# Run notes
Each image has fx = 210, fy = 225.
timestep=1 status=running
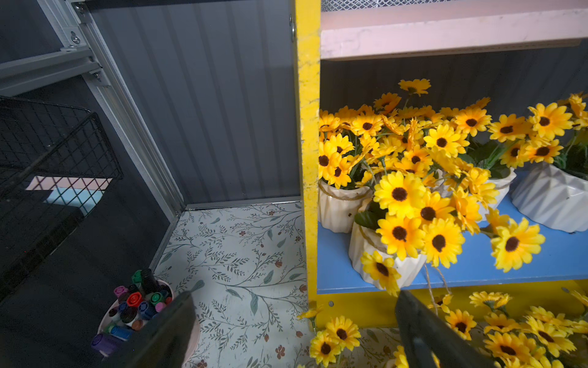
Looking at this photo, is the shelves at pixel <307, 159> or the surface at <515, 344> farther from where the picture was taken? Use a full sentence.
Of the shelves at pixel <307, 159> and the surface at <515, 344>, the camera is farther from the surface at <515, 344>.
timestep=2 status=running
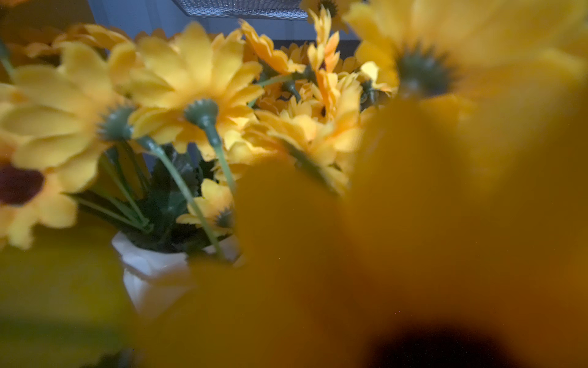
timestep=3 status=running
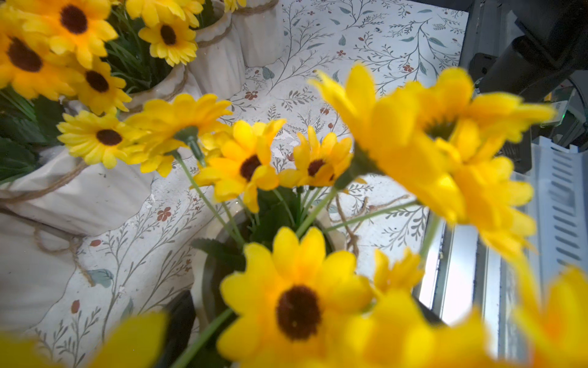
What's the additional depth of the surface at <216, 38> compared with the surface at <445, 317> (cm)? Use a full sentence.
The surface at <216, 38> is more remote from the camera than the surface at <445, 317> by 6 cm.
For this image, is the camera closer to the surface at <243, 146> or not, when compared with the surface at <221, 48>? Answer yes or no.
yes
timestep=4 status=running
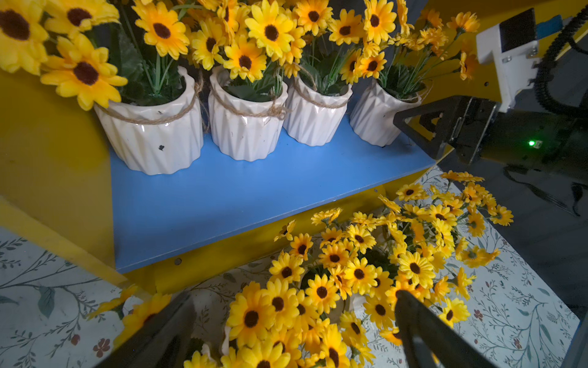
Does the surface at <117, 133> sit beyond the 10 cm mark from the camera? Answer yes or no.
yes
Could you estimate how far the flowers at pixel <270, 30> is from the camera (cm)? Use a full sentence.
The flowers at pixel <270, 30> sit 17 cm from the camera.
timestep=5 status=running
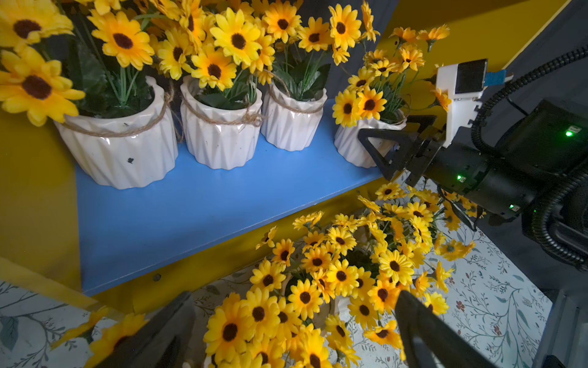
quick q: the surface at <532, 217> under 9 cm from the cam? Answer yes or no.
no
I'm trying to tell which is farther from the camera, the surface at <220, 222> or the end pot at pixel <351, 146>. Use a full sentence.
Comparing the surface at <220, 222> with the end pot at pixel <351, 146>, the object at greater depth is the end pot at pixel <351, 146>.
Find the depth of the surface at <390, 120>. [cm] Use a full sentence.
The scene depth at the surface at <390, 120> is 31 cm.
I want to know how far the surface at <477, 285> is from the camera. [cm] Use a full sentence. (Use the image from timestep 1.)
Seen from the camera, the surface at <477, 285> lies at a depth of 27 cm.
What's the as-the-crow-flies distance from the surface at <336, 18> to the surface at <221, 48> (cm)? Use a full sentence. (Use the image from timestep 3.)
The distance from the surface at <336, 18> to the surface at <221, 48> is 26 cm.
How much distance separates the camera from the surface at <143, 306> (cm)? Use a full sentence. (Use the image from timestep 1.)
Looking through the camera, the surface at <143, 306> is about 26 cm away.
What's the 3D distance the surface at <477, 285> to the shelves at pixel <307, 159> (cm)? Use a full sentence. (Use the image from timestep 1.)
The estimated distance from the shelves at pixel <307, 159> to the surface at <477, 285> is 29 cm.
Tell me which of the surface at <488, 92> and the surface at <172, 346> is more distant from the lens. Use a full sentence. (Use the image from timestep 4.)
For the surface at <488, 92> versus the surface at <172, 346>, the deeper object is the surface at <488, 92>.
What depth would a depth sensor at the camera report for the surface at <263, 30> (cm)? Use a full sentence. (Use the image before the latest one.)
The distance from the camera to the surface at <263, 30> is 16 cm.
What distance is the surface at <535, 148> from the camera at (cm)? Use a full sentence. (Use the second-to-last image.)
From the lens, the surface at <535, 148> is about 20 cm away.
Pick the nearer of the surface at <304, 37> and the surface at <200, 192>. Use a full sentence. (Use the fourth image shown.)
Of the surface at <304, 37> and the surface at <200, 192>, the lower depth value goes to the surface at <200, 192>.
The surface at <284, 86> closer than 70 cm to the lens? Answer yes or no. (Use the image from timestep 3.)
yes
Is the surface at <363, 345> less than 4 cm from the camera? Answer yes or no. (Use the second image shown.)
no
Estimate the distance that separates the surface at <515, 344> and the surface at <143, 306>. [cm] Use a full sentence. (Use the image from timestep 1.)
The Euclidean distance from the surface at <515, 344> to the surface at <143, 306> measures 44 cm.
